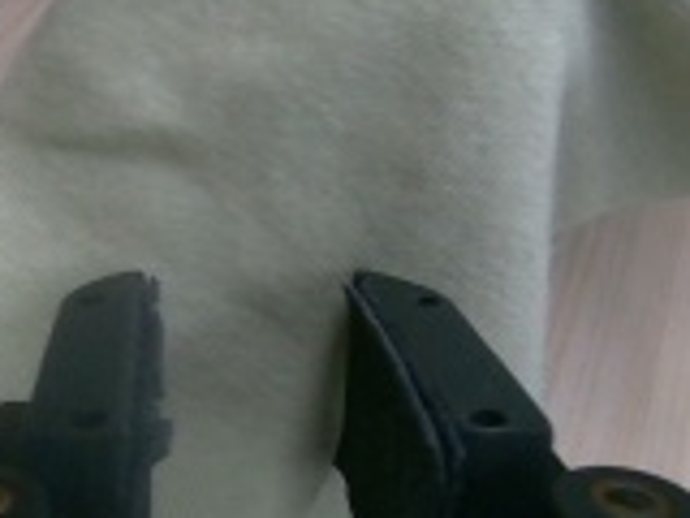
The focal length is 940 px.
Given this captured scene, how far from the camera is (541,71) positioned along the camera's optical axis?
11.4 cm

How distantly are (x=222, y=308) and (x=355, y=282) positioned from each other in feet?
0.05

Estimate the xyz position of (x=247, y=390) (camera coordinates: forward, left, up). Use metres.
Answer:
(0.101, 0.011, -0.014)

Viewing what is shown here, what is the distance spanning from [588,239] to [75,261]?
10.4 cm

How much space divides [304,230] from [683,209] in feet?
0.36

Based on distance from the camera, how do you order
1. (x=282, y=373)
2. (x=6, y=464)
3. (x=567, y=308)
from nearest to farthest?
(x=6, y=464) < (x=282, y=373) < (x=567, y=308)

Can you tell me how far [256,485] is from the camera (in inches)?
3.84

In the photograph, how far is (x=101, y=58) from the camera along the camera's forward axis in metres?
0.11

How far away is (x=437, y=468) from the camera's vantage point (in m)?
0.07

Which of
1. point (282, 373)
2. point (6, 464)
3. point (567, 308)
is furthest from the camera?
point (567, 308)

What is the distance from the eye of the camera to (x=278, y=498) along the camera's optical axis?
9.8cm

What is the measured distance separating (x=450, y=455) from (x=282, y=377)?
0.03m

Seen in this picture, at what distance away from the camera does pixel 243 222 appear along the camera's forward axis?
0.11 m

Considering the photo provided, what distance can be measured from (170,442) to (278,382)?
0.60 inches

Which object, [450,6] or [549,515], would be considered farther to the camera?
[450,6]

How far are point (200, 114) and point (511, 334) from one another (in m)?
0.04

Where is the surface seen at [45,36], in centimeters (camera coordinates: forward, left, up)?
(11.4, 3.8, 2.8)

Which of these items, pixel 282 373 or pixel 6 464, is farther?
pixel 282 373

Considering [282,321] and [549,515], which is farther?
[282,321]

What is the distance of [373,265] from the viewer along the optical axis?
11.0cm

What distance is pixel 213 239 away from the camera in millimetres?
105

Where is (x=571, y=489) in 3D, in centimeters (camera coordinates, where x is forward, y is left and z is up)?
(7.2, -1.6, -1.7)

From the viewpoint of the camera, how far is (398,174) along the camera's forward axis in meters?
0.11
